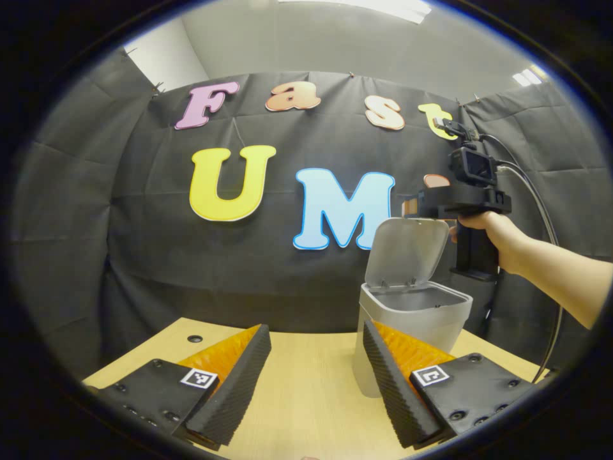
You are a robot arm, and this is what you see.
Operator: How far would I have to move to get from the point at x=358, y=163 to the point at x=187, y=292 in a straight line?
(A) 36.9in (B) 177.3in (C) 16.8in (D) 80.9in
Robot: (A)
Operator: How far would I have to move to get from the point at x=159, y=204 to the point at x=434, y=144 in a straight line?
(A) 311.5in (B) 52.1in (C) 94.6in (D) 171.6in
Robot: (B)
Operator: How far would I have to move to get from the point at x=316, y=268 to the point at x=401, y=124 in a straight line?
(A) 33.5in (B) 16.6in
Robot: (A)
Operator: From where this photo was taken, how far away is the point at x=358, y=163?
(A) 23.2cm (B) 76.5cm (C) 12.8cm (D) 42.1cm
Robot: (B)
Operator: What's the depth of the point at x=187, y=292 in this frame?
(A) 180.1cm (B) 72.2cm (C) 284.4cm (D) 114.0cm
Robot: (B)
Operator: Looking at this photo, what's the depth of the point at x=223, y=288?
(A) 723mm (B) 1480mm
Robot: (A)
